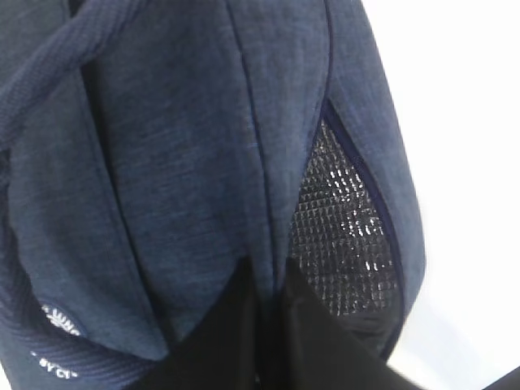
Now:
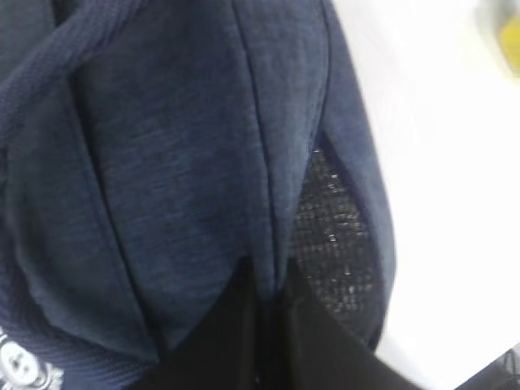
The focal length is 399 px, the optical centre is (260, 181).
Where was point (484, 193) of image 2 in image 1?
out of view
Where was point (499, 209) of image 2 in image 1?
out of view
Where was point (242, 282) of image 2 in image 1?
on the gripper
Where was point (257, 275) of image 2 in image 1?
on the gripper
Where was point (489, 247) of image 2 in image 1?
out of view
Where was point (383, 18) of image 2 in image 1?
out of view
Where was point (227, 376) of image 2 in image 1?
on the gripper
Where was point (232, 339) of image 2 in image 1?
on the gripper
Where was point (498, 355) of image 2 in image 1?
out of view
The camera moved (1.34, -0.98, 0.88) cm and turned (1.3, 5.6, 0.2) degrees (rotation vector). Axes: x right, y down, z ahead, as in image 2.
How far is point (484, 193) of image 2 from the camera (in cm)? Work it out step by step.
In image 1: out of view, so can't triangulate
Depth ≈ 30.4 cm
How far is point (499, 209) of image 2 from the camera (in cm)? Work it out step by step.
In image 1: out of view, so can't triangulate
Depth ≈ 31.3 cm
